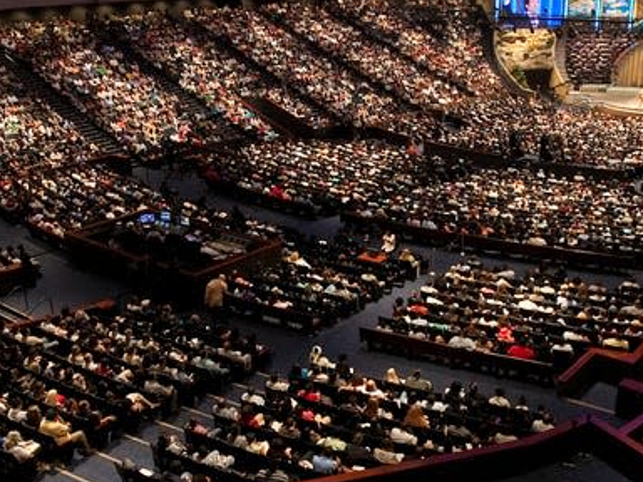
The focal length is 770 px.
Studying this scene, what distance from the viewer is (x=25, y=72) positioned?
40.3 meters

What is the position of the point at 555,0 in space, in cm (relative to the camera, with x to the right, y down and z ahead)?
(1758, -1797, 5899)

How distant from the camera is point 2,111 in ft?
118

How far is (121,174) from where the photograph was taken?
32.4 meters

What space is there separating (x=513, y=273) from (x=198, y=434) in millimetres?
11732

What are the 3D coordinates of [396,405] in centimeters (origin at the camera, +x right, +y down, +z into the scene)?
(137, 304, 1405)

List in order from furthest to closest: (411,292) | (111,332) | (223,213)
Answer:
(223,213) → (411,292) → (111,332)

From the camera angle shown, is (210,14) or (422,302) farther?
(210,14)

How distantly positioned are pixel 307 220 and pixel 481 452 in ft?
56.7

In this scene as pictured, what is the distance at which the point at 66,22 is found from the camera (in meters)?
46.4

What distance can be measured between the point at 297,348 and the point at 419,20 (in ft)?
154

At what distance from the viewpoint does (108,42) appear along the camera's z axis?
45.6m

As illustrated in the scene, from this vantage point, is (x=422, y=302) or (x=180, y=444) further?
(x=422, y=302)

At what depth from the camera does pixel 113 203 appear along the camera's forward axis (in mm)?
26873

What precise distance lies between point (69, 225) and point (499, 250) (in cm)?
1376

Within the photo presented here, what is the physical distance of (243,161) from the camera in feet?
110

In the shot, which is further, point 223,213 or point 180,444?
point 223,213

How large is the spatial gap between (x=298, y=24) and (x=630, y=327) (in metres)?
41.5

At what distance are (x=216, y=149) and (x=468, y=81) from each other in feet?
79.0

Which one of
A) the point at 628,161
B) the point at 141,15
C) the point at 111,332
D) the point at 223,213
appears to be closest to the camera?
the point at 111,332

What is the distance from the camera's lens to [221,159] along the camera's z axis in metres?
34.0

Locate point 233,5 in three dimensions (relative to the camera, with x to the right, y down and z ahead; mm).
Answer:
(-6007, -16065, 54428)

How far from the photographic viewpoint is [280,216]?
29.1m
